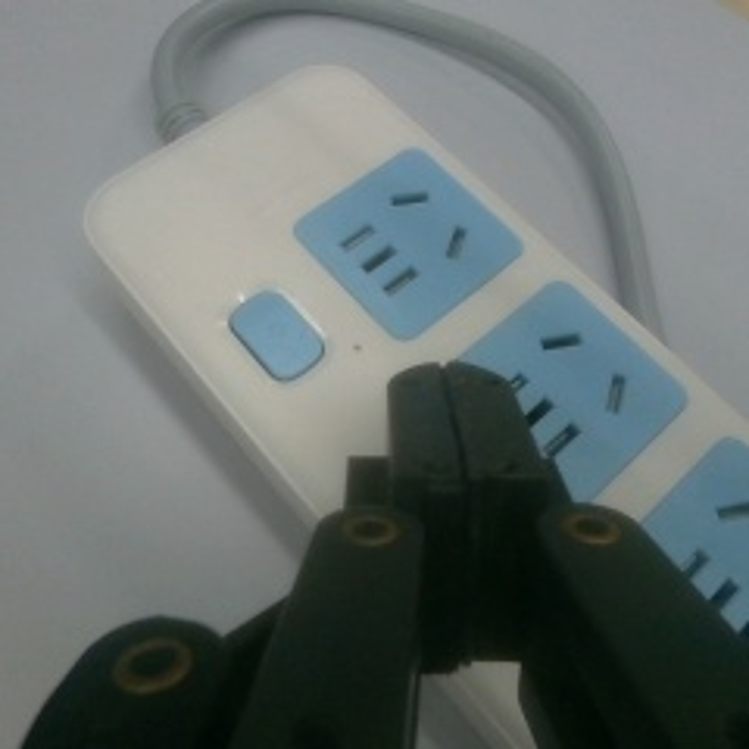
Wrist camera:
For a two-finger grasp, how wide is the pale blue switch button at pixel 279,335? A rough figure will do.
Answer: approximately 1 cm
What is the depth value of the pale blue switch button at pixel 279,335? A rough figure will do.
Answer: approximately 13 cm
